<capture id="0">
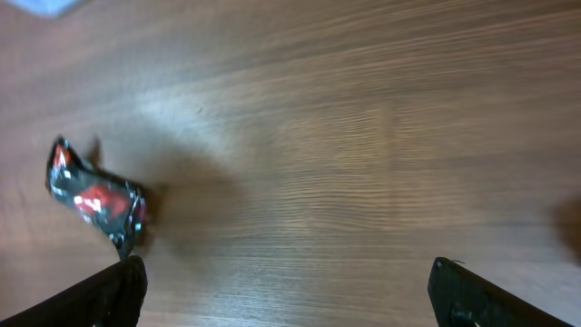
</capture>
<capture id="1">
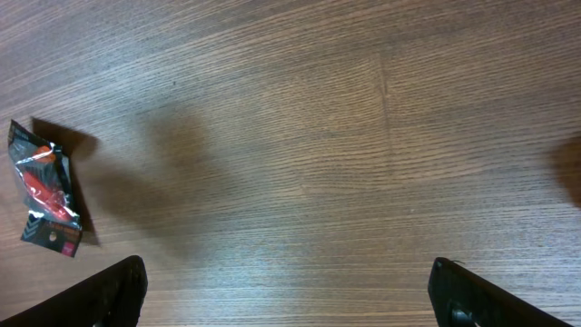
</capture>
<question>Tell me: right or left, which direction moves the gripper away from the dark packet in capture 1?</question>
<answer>Right</answer>
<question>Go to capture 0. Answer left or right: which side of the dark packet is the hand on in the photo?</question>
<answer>Right</answer>
